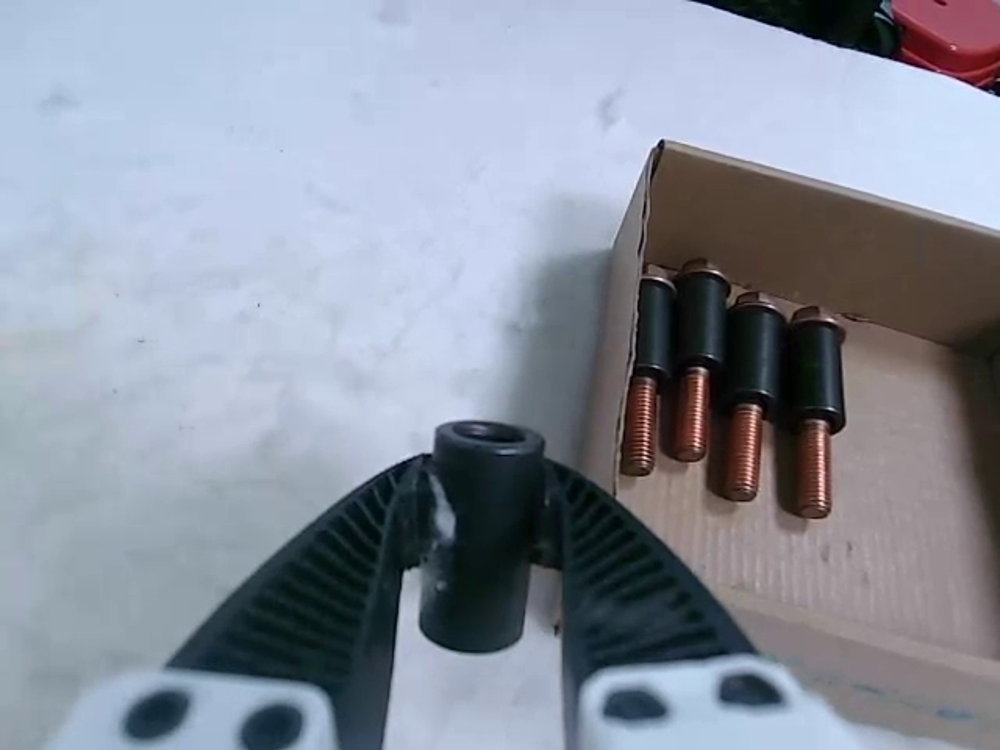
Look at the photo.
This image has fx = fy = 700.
[INFO] deeper object, the upright black sleeve @ 477,571 vs the cardboard box @ 813,211: The cardboard box.
[INFO] width of the upright black sleeve @ 477,571 in scene: 2 centimeters.
[INFO] the upright black sleeve @ 477,571 tip-to-tip length: 4 centimeters.
